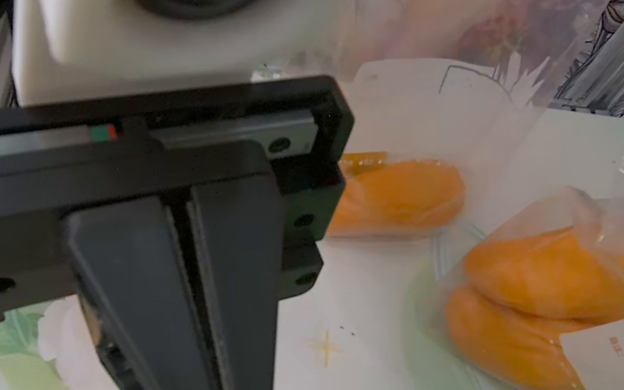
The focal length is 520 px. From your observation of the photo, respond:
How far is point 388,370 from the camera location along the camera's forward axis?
0.445 m

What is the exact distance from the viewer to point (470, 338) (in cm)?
43.8

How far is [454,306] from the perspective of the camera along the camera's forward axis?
1.477 feet

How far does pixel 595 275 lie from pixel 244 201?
356 mm

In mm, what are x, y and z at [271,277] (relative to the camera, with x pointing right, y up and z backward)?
(-9, -17, -111)

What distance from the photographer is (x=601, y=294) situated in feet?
1.242

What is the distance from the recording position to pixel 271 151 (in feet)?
0.453

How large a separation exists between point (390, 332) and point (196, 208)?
383 millimetres

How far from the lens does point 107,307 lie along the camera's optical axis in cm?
10.0

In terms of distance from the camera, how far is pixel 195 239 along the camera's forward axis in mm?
110

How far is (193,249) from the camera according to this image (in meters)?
0.112

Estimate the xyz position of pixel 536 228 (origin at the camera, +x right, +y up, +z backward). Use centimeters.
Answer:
(17.8, -2.8, -42.1)

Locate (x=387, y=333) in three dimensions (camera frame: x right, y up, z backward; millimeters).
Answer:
(67, -119, -463)

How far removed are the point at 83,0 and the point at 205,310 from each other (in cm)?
6.9

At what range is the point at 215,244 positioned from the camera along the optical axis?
10.9 cm
